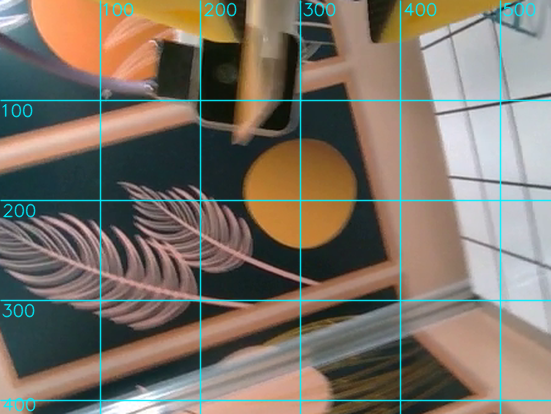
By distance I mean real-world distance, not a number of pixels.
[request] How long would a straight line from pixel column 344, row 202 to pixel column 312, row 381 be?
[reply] 0.29 metres.
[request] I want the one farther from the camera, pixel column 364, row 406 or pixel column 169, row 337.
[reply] Pixel column 169, row 337.
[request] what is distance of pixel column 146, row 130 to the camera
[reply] 0.75 metres.
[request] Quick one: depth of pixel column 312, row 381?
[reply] 0.74 metres.
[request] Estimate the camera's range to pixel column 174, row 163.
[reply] 0.76 metres.
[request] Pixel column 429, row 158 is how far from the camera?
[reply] 0.80 metres.
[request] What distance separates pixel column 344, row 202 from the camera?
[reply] 0.80 metres.
